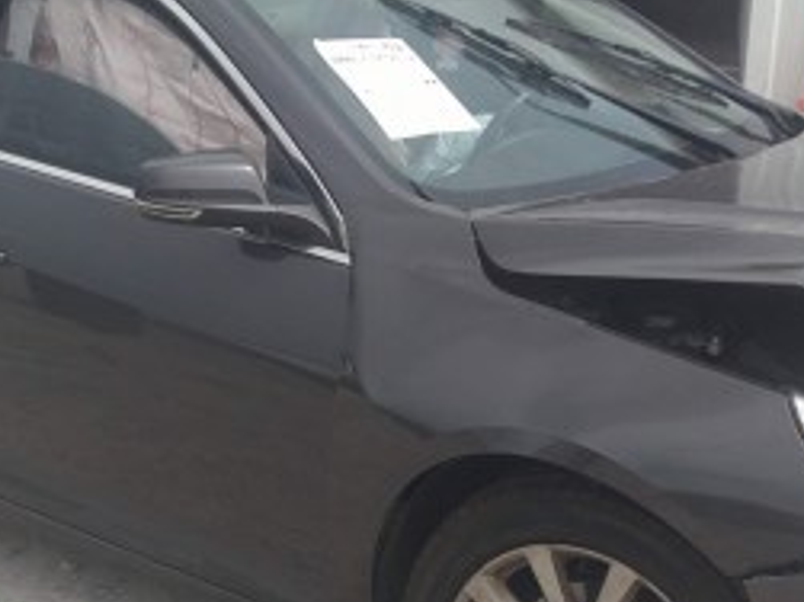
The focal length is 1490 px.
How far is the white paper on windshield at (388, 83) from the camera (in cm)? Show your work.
Edges: (315, 39), (479, 132)
Real size ~ 37.7 cm
Size in the image = sqrt((479 - 315)**2 + (132 - 39)**2) = 189 px
Depth = focal length * real size / size in the image = 1490 * 37.7 / 189 = 297.2 cm
